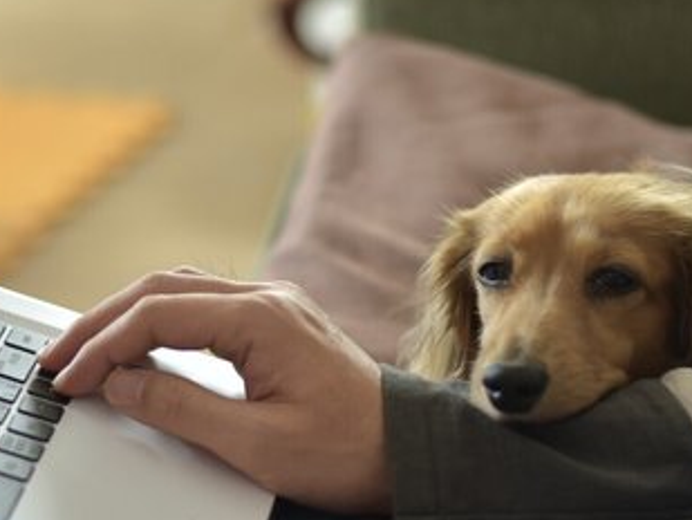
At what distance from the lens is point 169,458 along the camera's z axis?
2.88 feet

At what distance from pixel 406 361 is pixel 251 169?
1.55 m

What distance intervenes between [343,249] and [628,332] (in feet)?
0.87

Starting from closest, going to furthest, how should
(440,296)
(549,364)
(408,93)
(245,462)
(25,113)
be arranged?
(245,462)
(549,364)
(440,296)
(408,93)
(25,113)

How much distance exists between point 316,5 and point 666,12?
62.0 inches

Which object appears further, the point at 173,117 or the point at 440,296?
the point at 173,117

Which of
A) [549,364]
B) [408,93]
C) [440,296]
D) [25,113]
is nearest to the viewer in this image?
[549,364]

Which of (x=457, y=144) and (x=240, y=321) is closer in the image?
(x=240, y=321)

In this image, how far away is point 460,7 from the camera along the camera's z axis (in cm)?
163

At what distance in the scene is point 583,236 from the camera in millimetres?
1190

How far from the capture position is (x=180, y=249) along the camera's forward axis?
251 centimetres

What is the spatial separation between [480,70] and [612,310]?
413mm

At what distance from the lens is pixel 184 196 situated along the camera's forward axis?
2.70 m

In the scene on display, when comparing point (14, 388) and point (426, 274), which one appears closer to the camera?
point (14, 388)

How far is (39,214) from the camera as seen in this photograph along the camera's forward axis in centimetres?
260

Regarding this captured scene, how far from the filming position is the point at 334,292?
1.31m

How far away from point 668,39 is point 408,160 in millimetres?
303

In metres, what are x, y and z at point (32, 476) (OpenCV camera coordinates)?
(-0.16, 0.11, 0.83)

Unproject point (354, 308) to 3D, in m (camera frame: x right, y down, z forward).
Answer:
(0.01, 0.04, 1.30)

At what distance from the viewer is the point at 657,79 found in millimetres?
1611

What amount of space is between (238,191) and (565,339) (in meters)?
1.63

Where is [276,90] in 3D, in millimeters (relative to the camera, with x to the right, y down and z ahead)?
(-128, -309, 3082)

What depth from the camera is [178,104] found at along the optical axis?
3029mm
